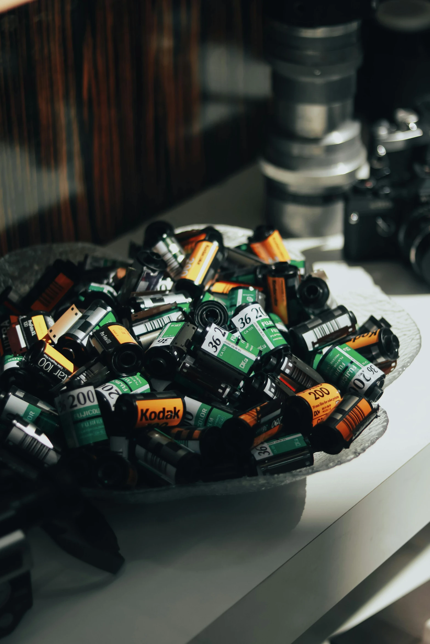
Prompt: Before the grasp: does the 35mm film canister at column 350, row 372 fit within a 0.01 metres grip aperture?
Response: No

Prompt: width of the camera lens at column 313, row 75 (metres)?
Response: I'd say 0.060 metres.

